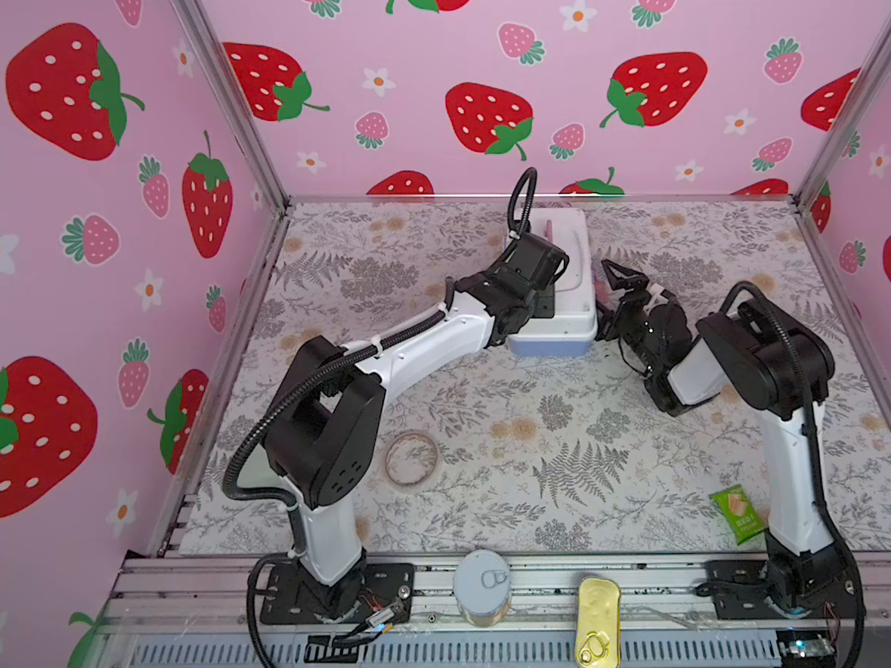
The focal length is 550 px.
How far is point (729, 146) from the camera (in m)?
1.175
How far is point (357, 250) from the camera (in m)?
1.155
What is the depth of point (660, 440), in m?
0.895
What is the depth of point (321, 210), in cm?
122.7
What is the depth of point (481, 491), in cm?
84.8
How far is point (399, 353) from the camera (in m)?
0.531
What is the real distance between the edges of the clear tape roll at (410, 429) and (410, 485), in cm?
8.3
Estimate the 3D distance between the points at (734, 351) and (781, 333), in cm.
6.8
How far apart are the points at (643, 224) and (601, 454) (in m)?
0.520
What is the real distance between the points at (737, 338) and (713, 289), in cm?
48.4
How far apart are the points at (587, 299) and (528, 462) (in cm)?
27.7
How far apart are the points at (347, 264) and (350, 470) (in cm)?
68.0
